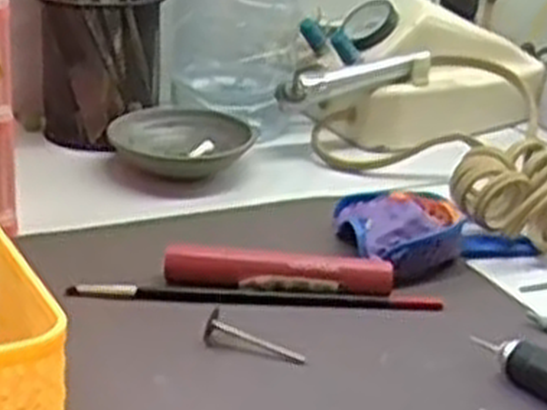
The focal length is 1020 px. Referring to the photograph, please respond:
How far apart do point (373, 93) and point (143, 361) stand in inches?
12.15

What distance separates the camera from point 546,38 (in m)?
0.869

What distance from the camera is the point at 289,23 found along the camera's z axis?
688mm

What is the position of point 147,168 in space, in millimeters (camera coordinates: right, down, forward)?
(-75, -22, 608)

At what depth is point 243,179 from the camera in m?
0.619

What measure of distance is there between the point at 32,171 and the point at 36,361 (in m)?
0.350

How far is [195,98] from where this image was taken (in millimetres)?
677

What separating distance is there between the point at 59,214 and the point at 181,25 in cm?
15.3

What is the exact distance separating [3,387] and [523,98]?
443 mm

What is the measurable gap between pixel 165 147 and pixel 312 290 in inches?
8.00

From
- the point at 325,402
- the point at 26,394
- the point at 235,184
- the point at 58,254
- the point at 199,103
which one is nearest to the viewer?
the point at 26,394

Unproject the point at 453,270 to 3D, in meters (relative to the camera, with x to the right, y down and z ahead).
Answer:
(0.089, 0.033, 0.520)

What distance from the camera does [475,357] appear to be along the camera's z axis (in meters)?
0.437

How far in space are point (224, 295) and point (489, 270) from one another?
0.139 m

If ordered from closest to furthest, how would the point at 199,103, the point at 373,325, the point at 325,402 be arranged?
the point at 325,402 → the point at 373,325 → the point at 199,103

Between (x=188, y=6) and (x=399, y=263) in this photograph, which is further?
(x=188, y=6)

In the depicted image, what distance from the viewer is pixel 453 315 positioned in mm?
471

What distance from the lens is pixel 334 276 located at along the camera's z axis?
0.479 metres

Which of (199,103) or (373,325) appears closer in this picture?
(373,325)

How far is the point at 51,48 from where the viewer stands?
0.644 meters

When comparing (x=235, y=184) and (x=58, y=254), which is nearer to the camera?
(x=58, y=254)

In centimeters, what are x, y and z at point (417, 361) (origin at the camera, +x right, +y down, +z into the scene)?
(6.0, 6.5, 43.4)

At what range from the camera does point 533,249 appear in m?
0.546
